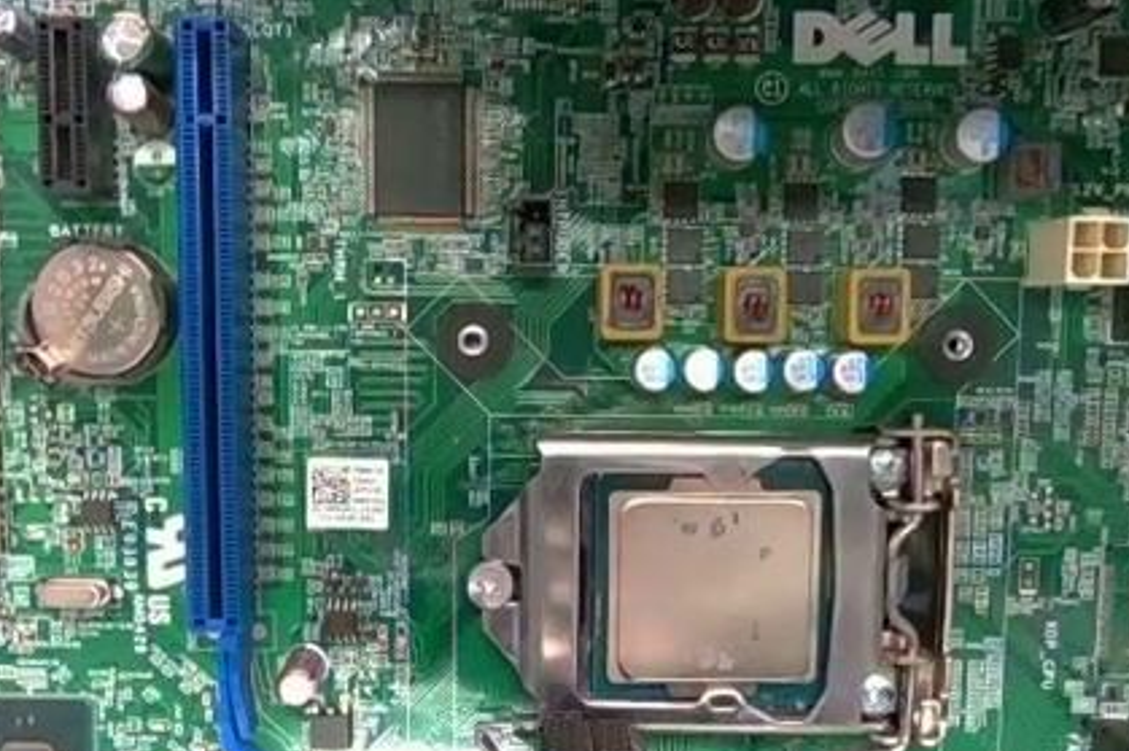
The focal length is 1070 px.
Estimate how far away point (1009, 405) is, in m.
0.17
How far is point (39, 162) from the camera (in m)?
0.15
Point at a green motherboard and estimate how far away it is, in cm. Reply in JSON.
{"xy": [494, 162], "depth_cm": 16.4}
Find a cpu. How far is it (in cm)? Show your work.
Location: (720, 590)
Edges: (607, 585), (817, 585)
Span in pixels = 817 - 607 = 210 px
True span ≈ 3.2 cm
Distance = focal length · true span / span in pixels = 1070 · 3.2 / 210 = 16.3 cm
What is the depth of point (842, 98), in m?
0.16
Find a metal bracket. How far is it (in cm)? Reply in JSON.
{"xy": [909, 580], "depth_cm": 16.7}
